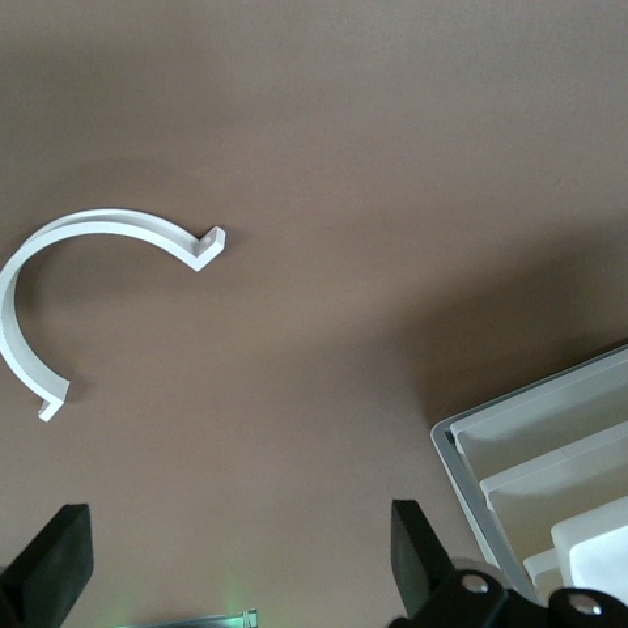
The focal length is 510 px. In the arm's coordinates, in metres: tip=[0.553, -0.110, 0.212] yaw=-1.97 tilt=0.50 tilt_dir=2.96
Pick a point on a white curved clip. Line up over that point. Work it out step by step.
White curved clip: at (139, 225)
Going straight down, the gripper lands at: (222, 251)
Error right in the picture ≈ -0.051 m
Error up in the picture ≈ 0.020 m
Picture right, in the arm's axes = (cos(yaw), sin(yaw)) = (cos(-1.97), sin(-1.97)) = (-0.389, -0.921)
Picture up, in the arm's axes = (-sin(yaw), cos(yaw)) = (0.921, -0.389)
Move = error right × picture right + error up × picture up = -0.051 × (-0.389, -0.921) + 0.020 × (0.921, -0.389) = (0.038, 0.039) m
New position = tip + move = (0.553, -0.110) + (0.038, 0.039) = (0.591, -0.071) m
Distance to move = √(0.038² + 0.039²) = 0.054 m
Lined up already (within 0.02 m)? 0.054 ≥ 0.02, so no
